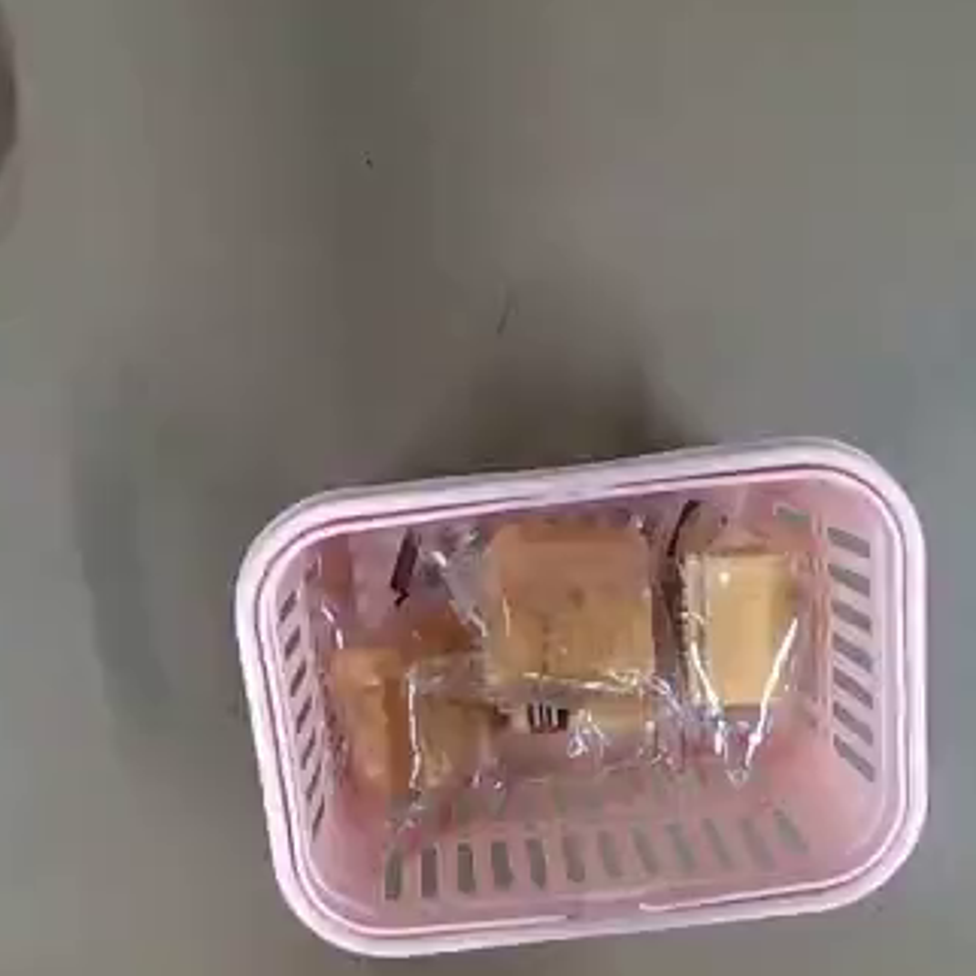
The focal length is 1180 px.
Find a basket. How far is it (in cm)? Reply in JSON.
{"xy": [359, 871], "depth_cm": 53.8}
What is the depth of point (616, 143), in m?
0.566
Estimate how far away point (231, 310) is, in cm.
58.8
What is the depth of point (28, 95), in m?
0.566
